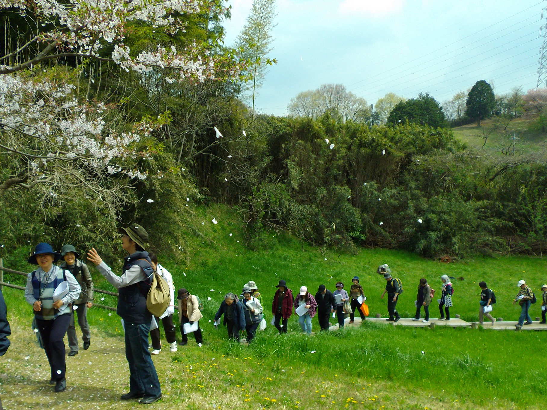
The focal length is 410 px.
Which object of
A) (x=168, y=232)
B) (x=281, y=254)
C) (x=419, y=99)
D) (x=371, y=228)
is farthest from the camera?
(x=419, y=99)

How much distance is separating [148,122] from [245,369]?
34.2ft

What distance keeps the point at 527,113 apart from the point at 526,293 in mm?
32263

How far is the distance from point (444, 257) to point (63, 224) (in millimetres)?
17003

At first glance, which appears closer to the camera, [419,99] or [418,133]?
[418,133]

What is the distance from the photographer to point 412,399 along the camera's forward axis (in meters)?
5.16

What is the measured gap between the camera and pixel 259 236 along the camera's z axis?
19.4 meters

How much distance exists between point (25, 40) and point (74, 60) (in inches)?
93.4

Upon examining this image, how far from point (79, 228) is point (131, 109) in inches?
233

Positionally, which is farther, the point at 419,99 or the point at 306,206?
the point at 419,99

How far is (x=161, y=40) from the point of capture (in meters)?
15.7

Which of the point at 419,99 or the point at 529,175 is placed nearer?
the point at 529,175

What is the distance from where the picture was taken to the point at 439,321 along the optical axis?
37.9 feet

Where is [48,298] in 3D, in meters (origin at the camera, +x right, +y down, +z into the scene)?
(-2.45, 1.02, 4.42)

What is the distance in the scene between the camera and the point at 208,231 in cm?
1891

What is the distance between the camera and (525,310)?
11.5 meters

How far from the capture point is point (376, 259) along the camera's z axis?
65.6 ft

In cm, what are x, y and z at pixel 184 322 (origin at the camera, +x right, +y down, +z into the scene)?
(-158, 210, 723)

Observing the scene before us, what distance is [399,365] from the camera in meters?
6.25

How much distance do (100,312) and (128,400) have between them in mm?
5003

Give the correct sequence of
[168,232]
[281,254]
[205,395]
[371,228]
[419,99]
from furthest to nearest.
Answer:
[419,99] → [371,228] → [281,254] → [168,232] → [205,395]

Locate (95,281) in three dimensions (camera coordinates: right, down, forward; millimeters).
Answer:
(-5590, 2391, 12757)

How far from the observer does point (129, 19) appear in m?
6.06
